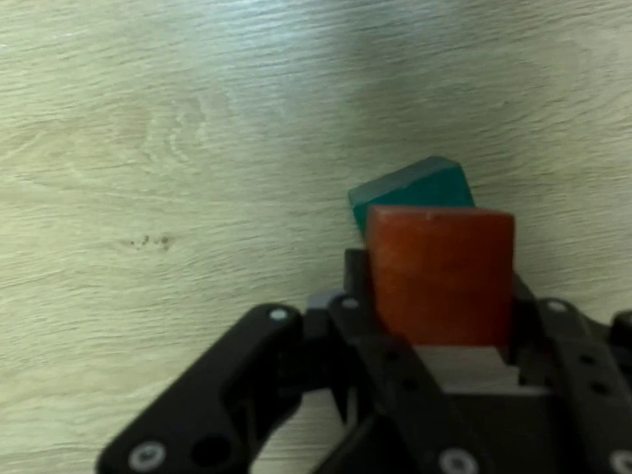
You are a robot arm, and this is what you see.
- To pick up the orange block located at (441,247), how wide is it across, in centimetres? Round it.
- 4 centimetres.
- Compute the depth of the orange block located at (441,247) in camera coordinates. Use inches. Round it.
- 5 inches.
